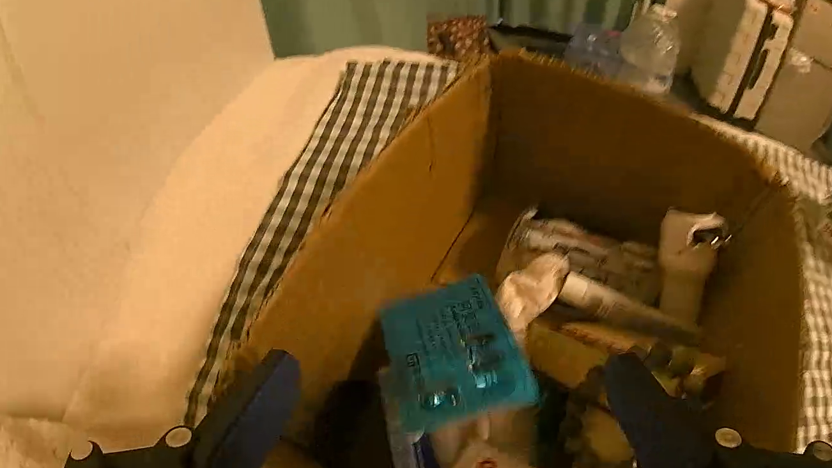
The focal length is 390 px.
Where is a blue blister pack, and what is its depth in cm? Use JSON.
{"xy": [458, 360], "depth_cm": 19.7}
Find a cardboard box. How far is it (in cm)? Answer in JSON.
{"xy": [522, 132], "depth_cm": 27.0}
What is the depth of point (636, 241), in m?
0.288
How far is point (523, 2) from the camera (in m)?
1.707
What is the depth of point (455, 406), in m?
0.180
